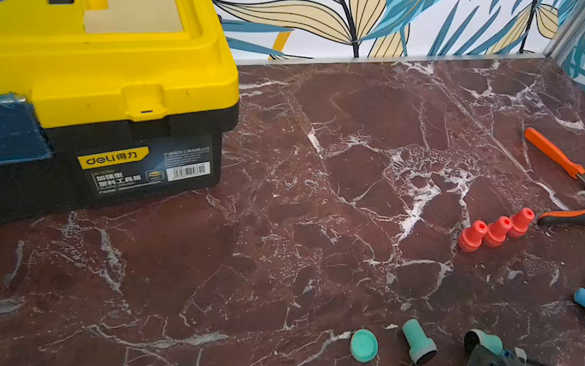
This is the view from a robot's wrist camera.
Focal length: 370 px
Is it more than 100cm from the camera to the spot at pixel (424, 30)? True or false?
Answer:
False
How far apart are the spot at pixel (372, 338) and the spot at pixel (321, 160) in real space, point to point? Give it in cm. A rough figure will do. Digits only.
Answer:
22
Determine whether the spot at pixel (266, 142) or the spot at pixel (73, 56) is closer to the camera.
Answer:
spot at pixel (73, 56)
The spot at pixel (207, 311) vs the spot at pixel (584, 148): is the first one nearer the camera? True or false?
Answer:
True
the spot at pixel (321, 160) vs the spot at pixel (372, 338), which is further away
Answer:
spot at pixel (321, 160)
